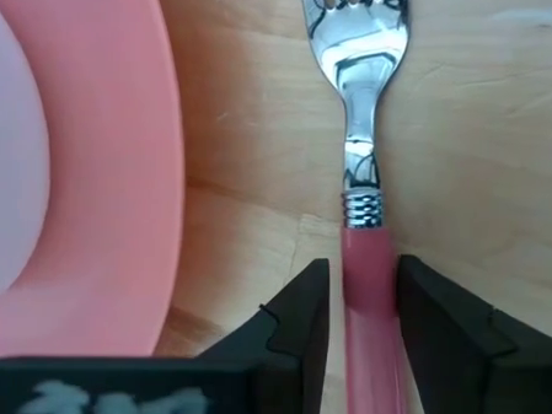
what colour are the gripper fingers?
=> The gripper fingers are black.
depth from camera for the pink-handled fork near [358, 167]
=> 9.1 cm
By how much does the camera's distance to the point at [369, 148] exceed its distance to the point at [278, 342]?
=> 2.7 cm
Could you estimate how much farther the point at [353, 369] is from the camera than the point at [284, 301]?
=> 2.0 cm
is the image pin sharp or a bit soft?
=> It's a bit soft, with fine detail slightly blurred.
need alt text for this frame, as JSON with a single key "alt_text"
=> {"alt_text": "Robot gripper with its fingers on either side of a fork handle on a wooden surface, with round dishware to the left"}
